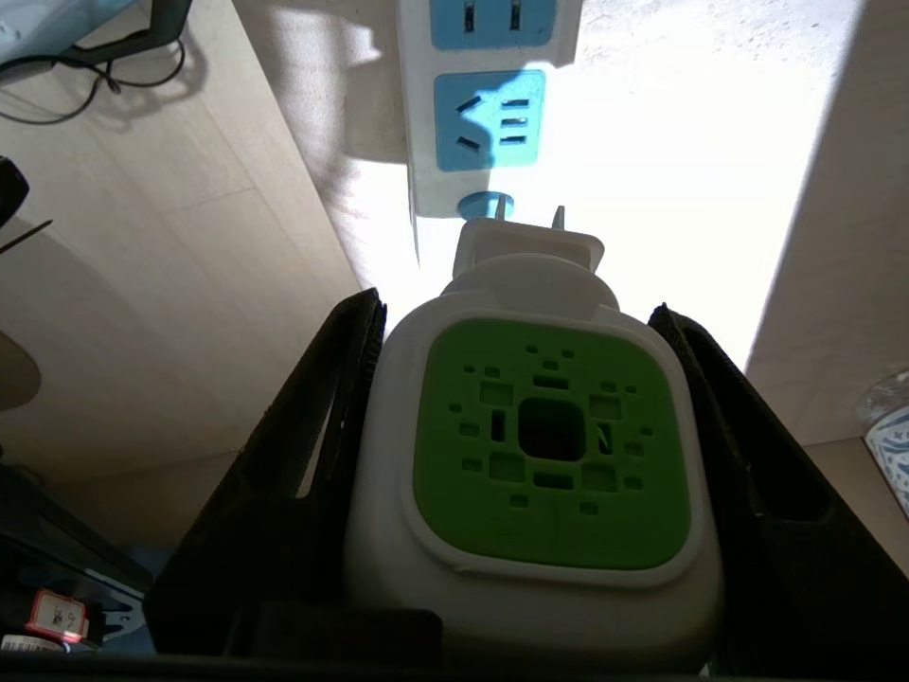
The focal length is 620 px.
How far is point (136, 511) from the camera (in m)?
1.94
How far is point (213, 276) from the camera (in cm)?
135.4
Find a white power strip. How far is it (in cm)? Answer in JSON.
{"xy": [443, 188], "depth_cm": 25.5}
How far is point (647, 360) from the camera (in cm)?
9.5
